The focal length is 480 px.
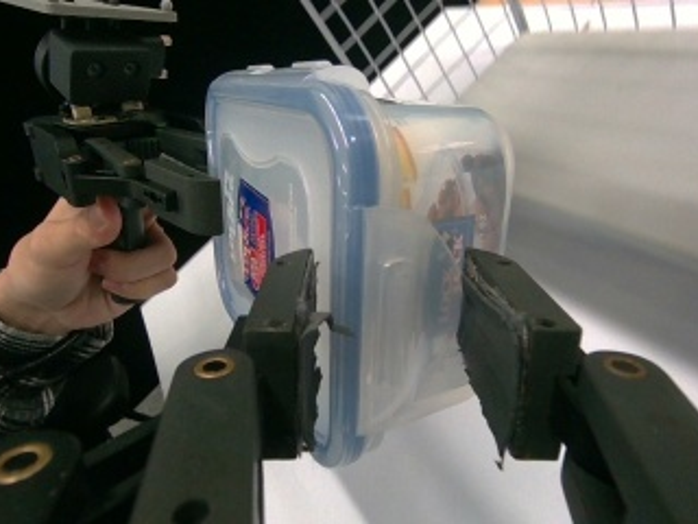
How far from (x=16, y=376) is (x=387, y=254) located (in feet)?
1.049

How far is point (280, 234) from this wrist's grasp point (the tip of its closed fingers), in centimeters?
4.1

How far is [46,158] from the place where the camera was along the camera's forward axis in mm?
214

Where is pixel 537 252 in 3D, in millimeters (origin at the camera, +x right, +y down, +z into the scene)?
(112, -6, 281)

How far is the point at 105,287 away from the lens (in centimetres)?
26.1

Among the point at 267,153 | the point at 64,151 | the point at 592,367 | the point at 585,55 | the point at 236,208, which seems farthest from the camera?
the point at 585,55

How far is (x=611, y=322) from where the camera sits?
9.15 inches

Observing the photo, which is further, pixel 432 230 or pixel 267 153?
pixel 267 153

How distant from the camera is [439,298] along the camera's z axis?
0.343 ft

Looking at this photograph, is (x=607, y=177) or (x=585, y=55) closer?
(x=607, y=177)

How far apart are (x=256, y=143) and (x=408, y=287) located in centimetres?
7.4

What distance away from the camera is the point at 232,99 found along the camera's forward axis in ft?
0.525

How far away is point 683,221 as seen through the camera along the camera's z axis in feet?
0.739

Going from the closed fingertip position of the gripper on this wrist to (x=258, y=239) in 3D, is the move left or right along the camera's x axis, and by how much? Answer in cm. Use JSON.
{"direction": "left", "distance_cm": 4.0}

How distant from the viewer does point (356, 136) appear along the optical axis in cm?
8.8

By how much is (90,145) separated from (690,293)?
0.934ft

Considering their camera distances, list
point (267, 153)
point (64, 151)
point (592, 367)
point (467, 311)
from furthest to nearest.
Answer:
point (64, 151)
point (267, 153)
point (467, 311)
point (592, 367)

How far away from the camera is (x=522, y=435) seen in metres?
0.076

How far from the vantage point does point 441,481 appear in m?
0.233

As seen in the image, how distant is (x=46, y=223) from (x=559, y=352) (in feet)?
0.806

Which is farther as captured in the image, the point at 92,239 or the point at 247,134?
the point at 92,239

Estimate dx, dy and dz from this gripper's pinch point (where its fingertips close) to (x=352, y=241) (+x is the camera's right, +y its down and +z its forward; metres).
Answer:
(-0.008, -0.010, -0.022)

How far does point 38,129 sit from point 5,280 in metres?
0.094

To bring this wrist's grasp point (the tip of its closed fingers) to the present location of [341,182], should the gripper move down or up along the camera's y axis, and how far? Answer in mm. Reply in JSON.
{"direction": "up", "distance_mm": 21}

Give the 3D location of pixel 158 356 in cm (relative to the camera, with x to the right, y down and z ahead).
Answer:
(-17.9, 8.9, 44.5)

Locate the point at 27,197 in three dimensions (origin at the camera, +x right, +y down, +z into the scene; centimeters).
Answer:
(-67.3, -13.5, 98.4)
